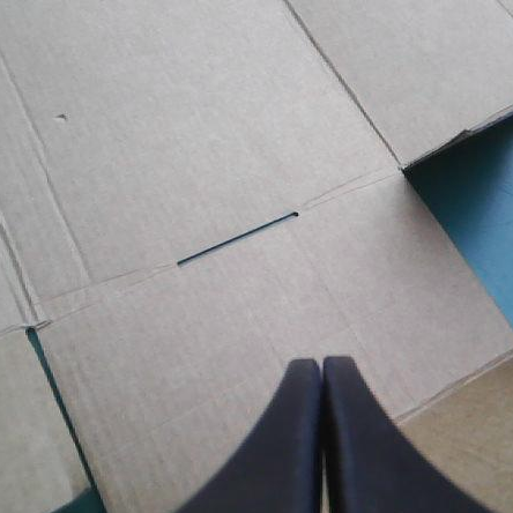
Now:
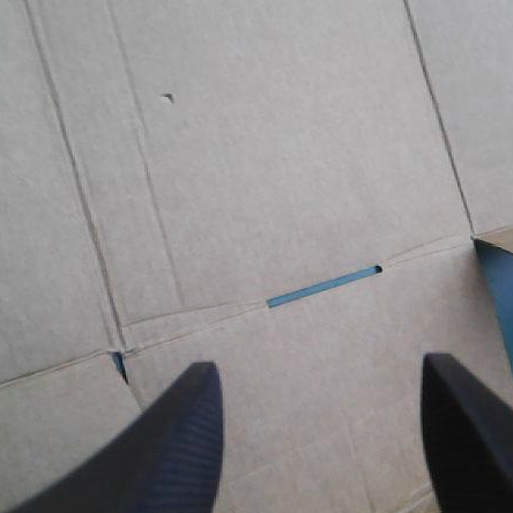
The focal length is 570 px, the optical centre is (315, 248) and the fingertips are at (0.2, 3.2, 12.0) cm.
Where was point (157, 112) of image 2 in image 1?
[53, 130]
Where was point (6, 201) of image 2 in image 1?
out of view
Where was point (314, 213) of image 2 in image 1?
[216, 178]
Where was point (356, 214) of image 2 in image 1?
[261, 171]
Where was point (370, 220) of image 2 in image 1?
[277, 173]
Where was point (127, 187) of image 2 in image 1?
[31, 192]
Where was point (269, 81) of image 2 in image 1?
[154, 84]
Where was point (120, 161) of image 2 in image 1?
[23, 173]
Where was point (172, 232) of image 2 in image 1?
[75, 220]
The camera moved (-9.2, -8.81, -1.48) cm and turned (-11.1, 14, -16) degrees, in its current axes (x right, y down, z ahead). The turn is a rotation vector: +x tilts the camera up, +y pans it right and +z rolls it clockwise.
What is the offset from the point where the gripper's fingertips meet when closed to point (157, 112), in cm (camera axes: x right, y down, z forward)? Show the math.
Same point in image 1: (53, 130)
Lens distortion: small
Corrected for the turn = (53, 130) rotated by (11.1, -14, 16) degrees = (-98, -131)
Disparity in x = -98 - 157 = -255 px
Pixels from centre = -98 - 315 = -413 px
Depth = (focal length * move right - pixels from centre * move ahead) / disparity = (570 * (-9.2) - (-413) * (-1.48)) / (-255) = (-5244 - 611.24) / (-255) = -5855.24 / (-255) = 23.0 cm
Right of the camera = (x - centre x) * depth / focal length = (157 - 315) * 23.0 / 570 = -6.4 cm
Down from the camera = (y - centre y) * depth / focal length = (112 - 248) * 23.0 / 570 = -5.5 cm
Offset = (right, down, depth) - fingertips = (-6.4, -5.5, 23.0) - (0.2, 3.2, 12.0) = (-6.6, -8.7, 11.0) cm
Would closing now pinch that exact spot? no
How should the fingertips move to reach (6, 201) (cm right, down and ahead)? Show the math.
Same point in image 1: out of view, so can't triangulate
Depth: about 20.1 cm
Right of the camera = (x - centre x) * depth / focal length = (6 - 315) * 20.1 / 570 = -10.9 cm
Down from the camera = (y - centre y) * depth / focal length = (201 - 248) * 20.1 / 570 = -1.7 cm
Offset = (right, down, depth) - fingertips = (-10.9, -1.7, 20.1) - (0.2, 3.2, 12.0) = (-11.1, -4.9, 8.1) cm
Would closing now pinch that exact spot? no
